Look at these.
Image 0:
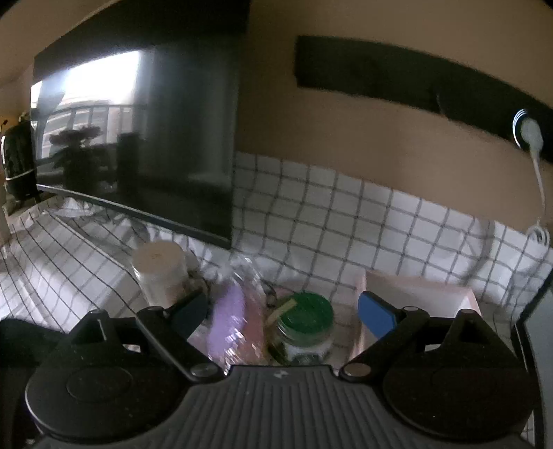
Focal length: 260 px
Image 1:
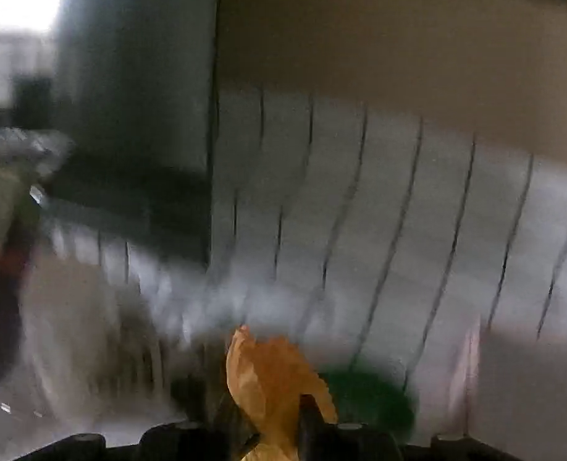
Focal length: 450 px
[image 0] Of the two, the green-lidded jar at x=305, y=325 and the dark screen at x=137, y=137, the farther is the dark screen.
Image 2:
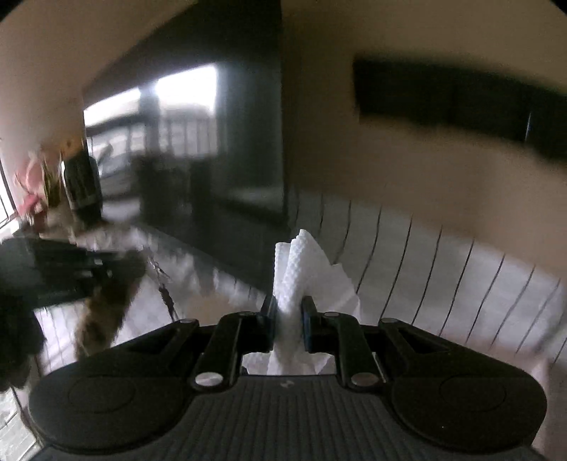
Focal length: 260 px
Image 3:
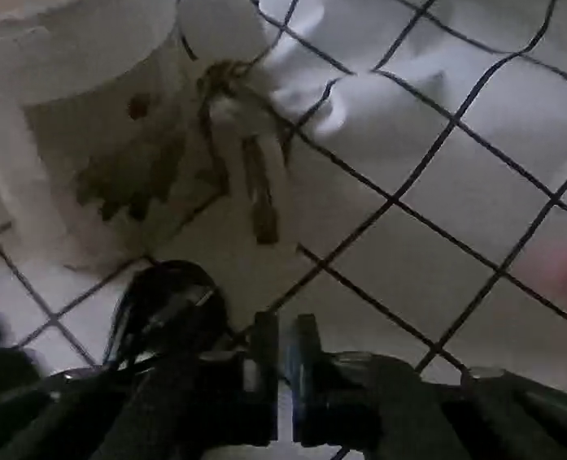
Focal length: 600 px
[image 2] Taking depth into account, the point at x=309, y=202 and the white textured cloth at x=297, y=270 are 298 mm apart.
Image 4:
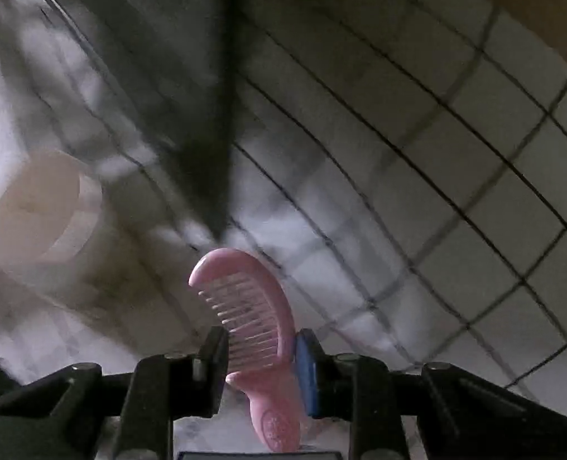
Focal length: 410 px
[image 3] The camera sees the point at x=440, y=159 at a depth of 216 mm.
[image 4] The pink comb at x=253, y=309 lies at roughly 143 mm from the camera.
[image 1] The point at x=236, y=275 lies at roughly 392 mm from the camera.
